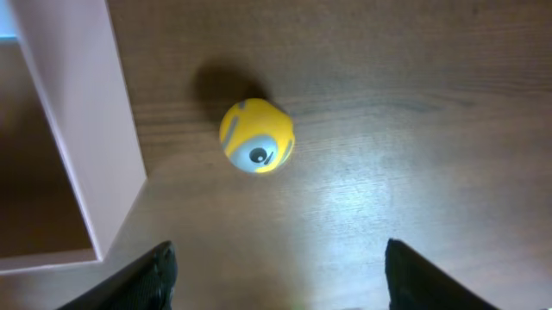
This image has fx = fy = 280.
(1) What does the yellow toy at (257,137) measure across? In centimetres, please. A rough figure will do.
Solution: 6 centimetres
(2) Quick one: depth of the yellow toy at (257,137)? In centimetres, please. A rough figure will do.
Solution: 19 centimetres
